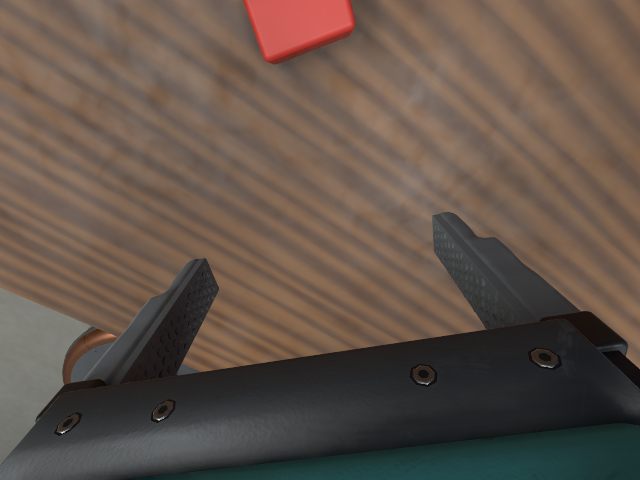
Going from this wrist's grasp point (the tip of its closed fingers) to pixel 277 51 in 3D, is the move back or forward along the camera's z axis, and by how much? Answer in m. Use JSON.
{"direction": "forward", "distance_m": 0.036}

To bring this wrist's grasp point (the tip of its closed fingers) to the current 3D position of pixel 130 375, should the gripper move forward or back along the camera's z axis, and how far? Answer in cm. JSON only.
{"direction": "back", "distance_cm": 6.0}

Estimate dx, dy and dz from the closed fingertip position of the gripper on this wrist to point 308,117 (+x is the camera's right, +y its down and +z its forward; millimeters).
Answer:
(-8, -101, 83)

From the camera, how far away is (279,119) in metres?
0.24

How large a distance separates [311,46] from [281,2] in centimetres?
2.7

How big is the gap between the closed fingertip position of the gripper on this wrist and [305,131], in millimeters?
127

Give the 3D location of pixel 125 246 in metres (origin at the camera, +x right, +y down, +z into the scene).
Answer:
(-0.182, 0.006, 0.288)

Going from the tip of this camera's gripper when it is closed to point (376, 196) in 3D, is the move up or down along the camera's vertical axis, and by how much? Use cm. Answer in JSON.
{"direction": "up", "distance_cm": 4.4}

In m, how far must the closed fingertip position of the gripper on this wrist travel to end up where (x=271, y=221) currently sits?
0.13

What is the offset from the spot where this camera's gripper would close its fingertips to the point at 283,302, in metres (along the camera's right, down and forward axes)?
(-0.037, 0.057, 0.163)

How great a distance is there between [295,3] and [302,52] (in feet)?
0.09

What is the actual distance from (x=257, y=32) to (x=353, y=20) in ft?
0.19

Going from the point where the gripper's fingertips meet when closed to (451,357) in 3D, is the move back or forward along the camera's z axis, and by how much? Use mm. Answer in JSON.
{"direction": "back", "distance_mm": 95}

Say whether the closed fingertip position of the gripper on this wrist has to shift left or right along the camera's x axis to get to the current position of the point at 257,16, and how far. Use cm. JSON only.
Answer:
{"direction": "left", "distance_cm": 3.6}

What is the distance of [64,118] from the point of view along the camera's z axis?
238mm

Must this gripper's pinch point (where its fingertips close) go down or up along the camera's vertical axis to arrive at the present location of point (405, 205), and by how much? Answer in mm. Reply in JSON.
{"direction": "up", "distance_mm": 37}

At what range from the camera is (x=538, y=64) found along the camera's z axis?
218 millimetres

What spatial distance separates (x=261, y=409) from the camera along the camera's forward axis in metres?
0.06

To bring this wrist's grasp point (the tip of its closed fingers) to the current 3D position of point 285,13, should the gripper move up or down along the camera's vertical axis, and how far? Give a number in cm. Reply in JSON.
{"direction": "up", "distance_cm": 14.0}

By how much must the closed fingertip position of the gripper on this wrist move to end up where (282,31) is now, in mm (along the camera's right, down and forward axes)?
(-22, -132, 32)
